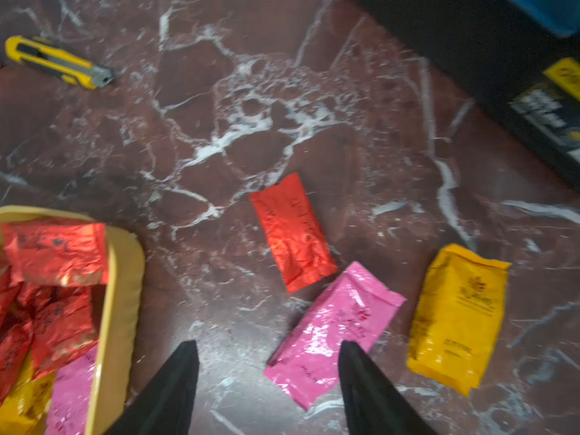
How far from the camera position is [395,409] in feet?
0.217

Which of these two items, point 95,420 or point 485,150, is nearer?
point 95,420

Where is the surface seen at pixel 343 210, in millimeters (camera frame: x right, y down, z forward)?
(55, -8, 266)

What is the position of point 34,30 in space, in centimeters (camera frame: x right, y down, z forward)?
(-34.7, -23.8, 29.6)

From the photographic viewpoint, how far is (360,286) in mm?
219

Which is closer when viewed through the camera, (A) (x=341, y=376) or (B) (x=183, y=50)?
(A) (x=341, y=376)

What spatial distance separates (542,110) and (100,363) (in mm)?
420

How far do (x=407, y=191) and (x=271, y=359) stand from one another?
21.5 cm

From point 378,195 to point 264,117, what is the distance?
147 mm

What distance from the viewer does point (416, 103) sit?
271 mm

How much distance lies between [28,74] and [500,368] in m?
0.629

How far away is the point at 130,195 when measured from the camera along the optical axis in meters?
0.274

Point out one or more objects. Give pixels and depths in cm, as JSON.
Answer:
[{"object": "loose pink bag", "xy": [332, 331], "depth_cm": 22.0}, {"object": "orange bag", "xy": [458, 320], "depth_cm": 22.1}, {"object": "loose red bag", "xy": [292, 233], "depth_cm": 23.9}]

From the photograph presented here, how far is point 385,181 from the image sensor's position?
0.874 feet

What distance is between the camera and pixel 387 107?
0.893 feet

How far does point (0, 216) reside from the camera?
0.696 ft

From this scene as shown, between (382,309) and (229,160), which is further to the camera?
(229,160)

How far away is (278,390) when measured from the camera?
25.4 centimetres
